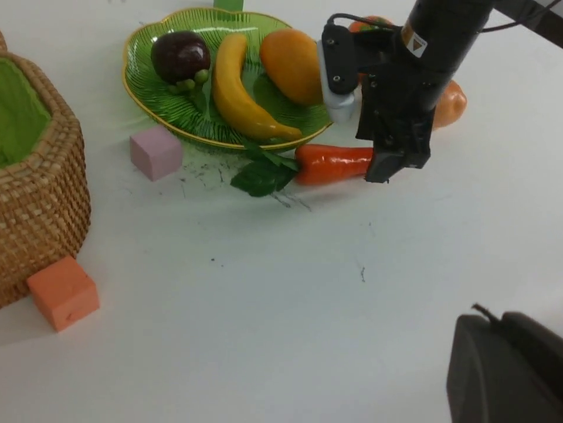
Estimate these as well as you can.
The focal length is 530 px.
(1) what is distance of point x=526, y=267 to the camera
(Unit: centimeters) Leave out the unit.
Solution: 51.4
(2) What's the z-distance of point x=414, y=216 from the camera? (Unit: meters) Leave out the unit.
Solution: 0.537
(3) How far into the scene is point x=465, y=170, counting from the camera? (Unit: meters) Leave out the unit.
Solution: 0.594
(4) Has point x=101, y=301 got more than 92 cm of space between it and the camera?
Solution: no
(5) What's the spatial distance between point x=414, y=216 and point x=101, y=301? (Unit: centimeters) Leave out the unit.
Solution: 30.9
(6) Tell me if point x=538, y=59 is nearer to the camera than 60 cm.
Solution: no
